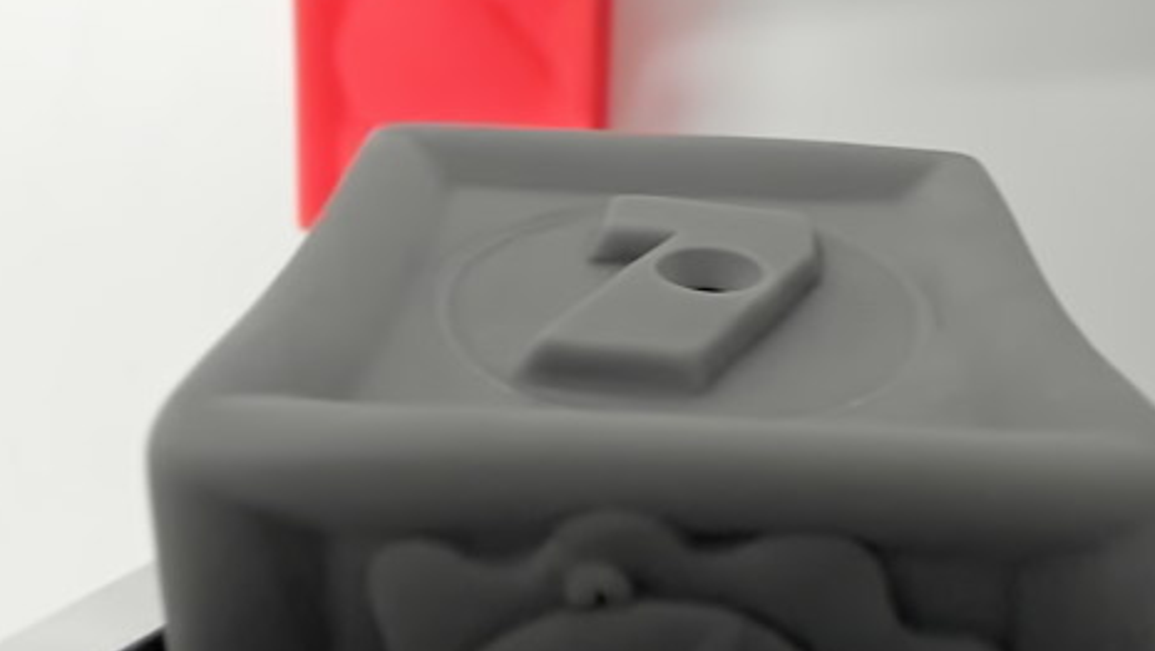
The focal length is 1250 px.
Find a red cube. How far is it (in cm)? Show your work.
Position in the image: (425, 21)
Endpoints: (298, 73), (604, 66)
Size in pixels = √((604 − 298)² + (73 − 66)²) = 306 px
Actual size ≈ 5.5 cm
Distance from the camera = focal length × actual size / size in pixels = 1250 × 5.5 / 306 = 22.5 cm
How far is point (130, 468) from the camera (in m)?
0.311
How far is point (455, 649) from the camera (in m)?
0.073
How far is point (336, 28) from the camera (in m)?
0.228
